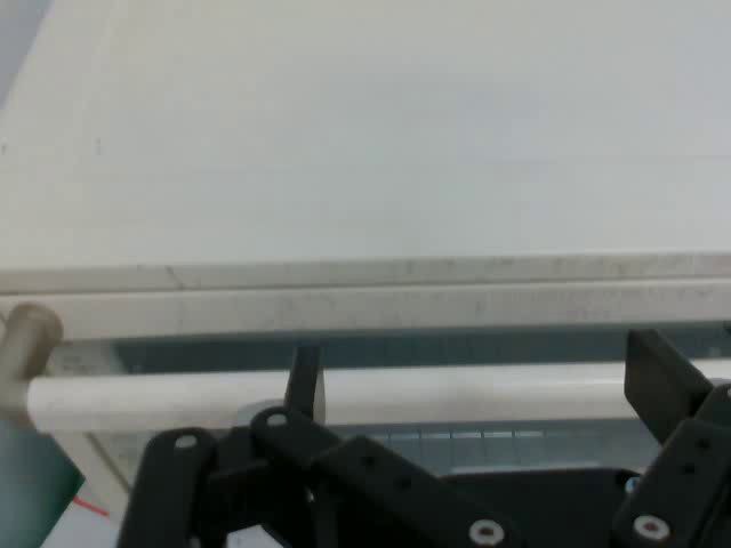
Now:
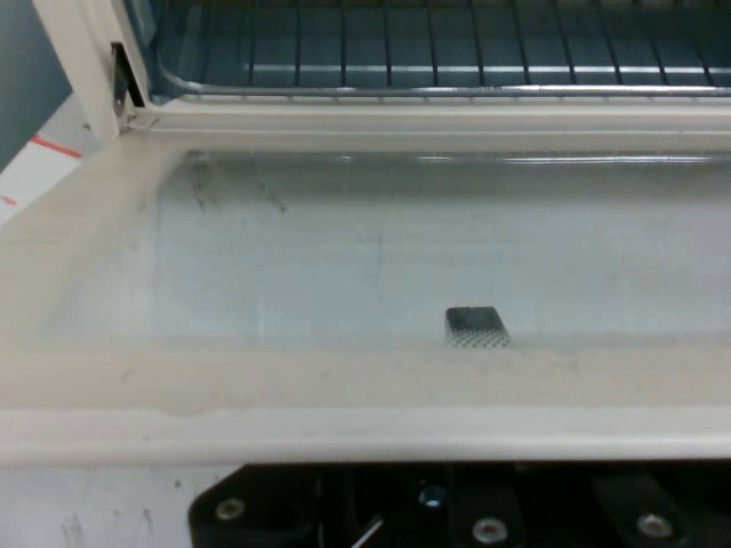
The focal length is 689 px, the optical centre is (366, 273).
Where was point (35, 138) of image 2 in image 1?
[77, 499]
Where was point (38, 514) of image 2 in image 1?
out of view
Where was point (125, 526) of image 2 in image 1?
out of view
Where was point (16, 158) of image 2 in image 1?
[63, 517]
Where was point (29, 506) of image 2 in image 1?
out of view
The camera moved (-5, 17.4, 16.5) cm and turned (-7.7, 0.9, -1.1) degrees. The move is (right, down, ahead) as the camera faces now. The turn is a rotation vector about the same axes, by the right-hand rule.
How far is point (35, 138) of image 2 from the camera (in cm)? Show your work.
Same point in image 1: (77, 499)
Lens distortion: small
With the camera's turn undone = (77, 499) rotated by (7.7, -0.9, 1.1) degrees = (71, 396)
Shift in y = 396 - 138 = 258 px
Pixels from centre = 396 - 273 = 123 px
Depth = (focal length * move down - pixels from centre * move ahead) / shift = (689 * 17.4 - 123 * 16.5) / 258 = (11988.6 - 2029.5) / 258 = 9959.1 / 258 = 38.6 cm
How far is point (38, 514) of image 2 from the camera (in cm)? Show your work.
Same point in image 1: out of view, so can't triangulate
Depth ≈ 28.5 cm
